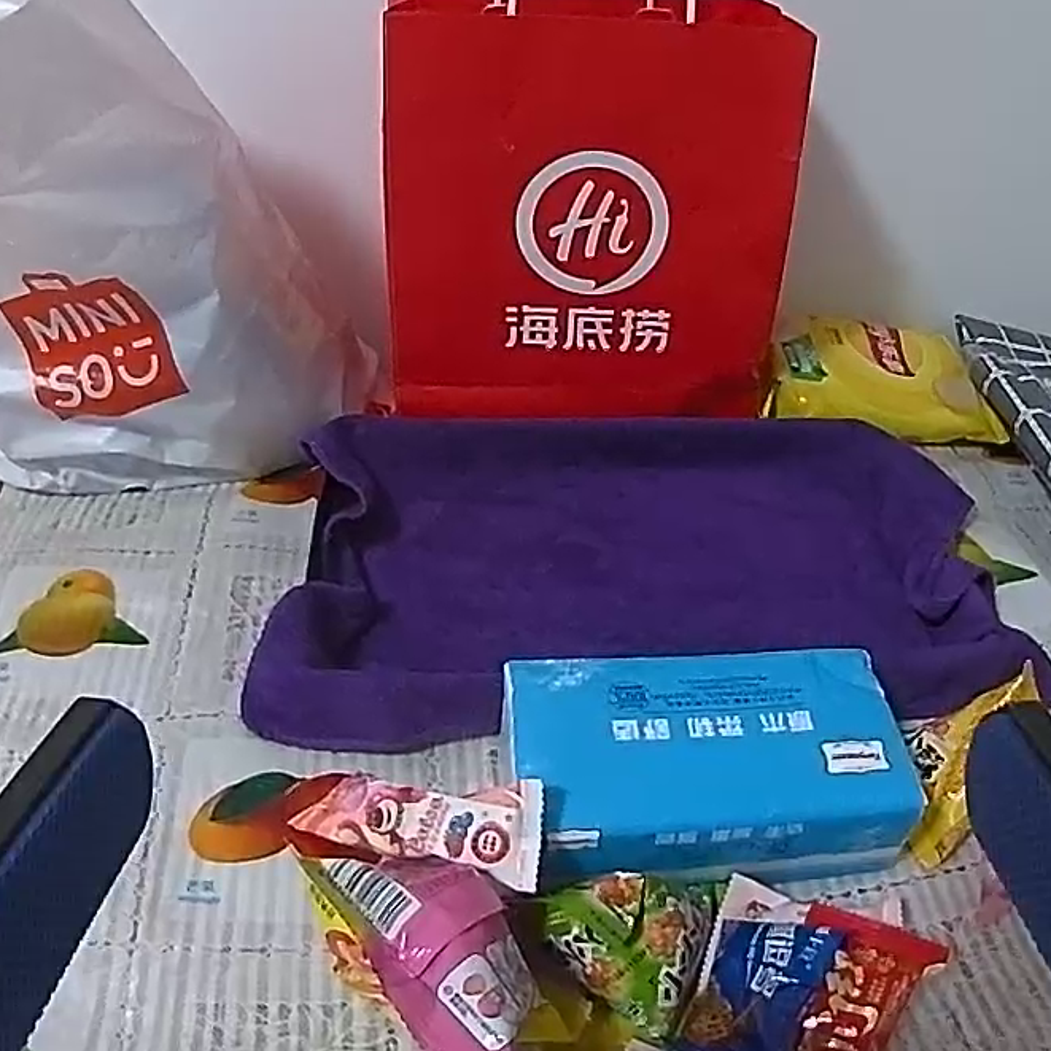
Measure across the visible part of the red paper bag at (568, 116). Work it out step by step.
Real size ≈ 22.3 cm
Edges: (383, 116), (805, 116)
Apparent size = 805 - 383 = 422 px
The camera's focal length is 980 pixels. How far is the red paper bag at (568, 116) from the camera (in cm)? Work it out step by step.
Depth = focal length × real size / apparent size = 980 × 22.3 / 422 = 51.8 cm
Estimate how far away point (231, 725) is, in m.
0.408
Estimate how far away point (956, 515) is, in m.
0.537
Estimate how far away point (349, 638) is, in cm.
45.0
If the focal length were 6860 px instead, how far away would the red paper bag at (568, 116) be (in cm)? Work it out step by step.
Depth = focal length × real size / apparent size = 6860 × 22.3 / 422 = 362.5 cm
